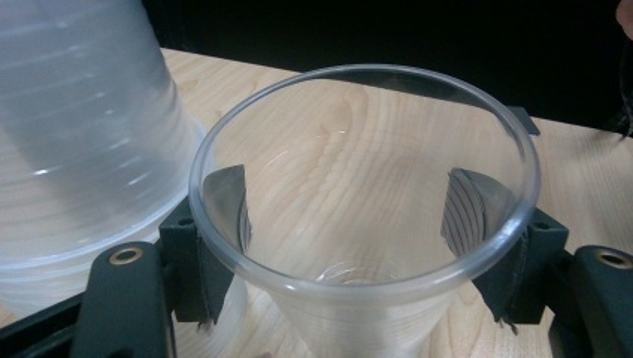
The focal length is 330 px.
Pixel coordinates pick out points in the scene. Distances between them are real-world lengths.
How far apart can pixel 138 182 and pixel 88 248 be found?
0.70 inches

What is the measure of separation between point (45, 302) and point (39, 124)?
39 millimetres

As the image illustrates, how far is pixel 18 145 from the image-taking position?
59mm

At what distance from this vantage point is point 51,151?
0.06m

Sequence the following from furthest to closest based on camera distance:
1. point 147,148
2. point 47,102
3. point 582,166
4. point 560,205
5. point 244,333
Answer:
1. point 582,166
2. point 560,205
3. point 244,333
4. point 147,148
5. point 47,102

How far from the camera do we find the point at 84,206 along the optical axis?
7.1 cm

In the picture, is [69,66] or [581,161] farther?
[581,161]

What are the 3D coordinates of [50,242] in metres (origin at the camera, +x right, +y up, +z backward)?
(-0.059, -0.014, -0.071)

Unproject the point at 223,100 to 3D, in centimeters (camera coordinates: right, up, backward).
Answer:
(-9.1, 7.6, -31.4)

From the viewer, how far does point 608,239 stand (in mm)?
187

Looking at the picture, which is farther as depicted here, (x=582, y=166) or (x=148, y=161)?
(x=582, y=166)

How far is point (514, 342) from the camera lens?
144mm

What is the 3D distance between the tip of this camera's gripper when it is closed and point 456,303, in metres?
0.09

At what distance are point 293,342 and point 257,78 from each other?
0.922 feet

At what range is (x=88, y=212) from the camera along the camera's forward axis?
0.236 ft

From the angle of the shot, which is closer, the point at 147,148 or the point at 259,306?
the point at 147,148

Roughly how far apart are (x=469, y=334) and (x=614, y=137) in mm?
236

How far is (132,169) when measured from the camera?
77mm

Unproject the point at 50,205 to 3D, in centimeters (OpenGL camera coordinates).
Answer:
(-5.6, -0.5, -6.7)

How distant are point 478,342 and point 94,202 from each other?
0.517 ft

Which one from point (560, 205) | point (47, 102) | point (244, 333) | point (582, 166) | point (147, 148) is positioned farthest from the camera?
point (582, 166)

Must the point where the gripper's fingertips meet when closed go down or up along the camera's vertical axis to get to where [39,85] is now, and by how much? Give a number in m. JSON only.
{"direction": "up", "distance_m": 0.024}

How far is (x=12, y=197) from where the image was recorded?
0.06 metres

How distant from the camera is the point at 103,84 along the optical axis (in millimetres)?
67

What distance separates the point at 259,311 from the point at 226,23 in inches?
49.83

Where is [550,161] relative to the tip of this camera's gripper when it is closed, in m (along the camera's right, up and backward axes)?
(0.166, 0.021, -0.128)

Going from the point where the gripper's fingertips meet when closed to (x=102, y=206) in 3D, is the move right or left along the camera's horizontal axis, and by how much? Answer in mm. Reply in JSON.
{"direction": "left", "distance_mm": 59}
